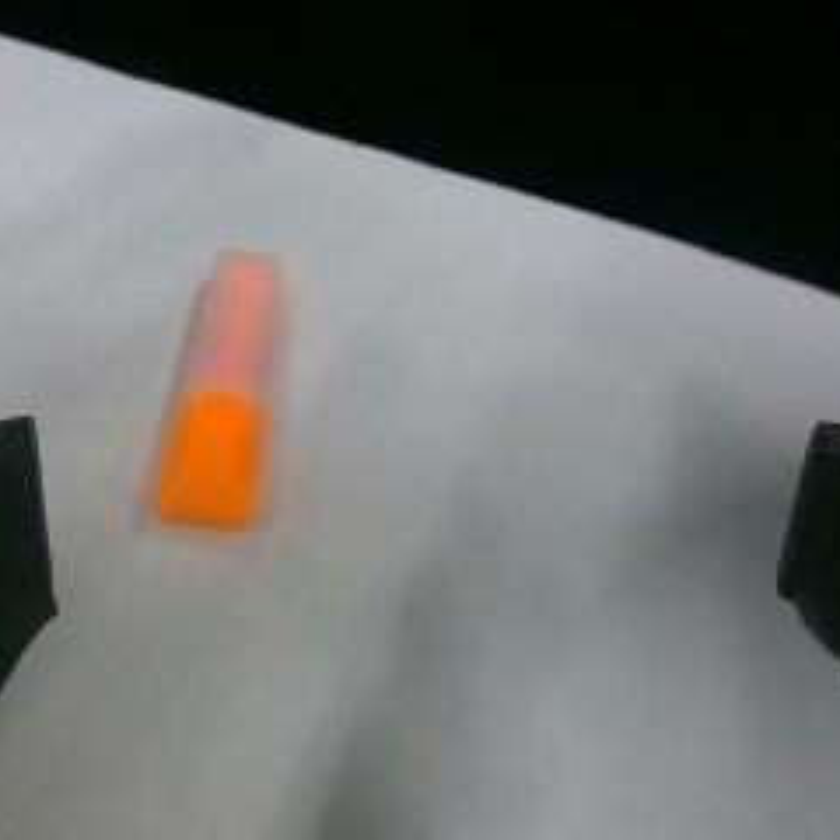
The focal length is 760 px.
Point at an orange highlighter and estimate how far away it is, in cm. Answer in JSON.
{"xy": [211, 470], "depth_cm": 19.8}
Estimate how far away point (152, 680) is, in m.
0.171
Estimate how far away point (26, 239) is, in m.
0.283
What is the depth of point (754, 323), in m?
0.317
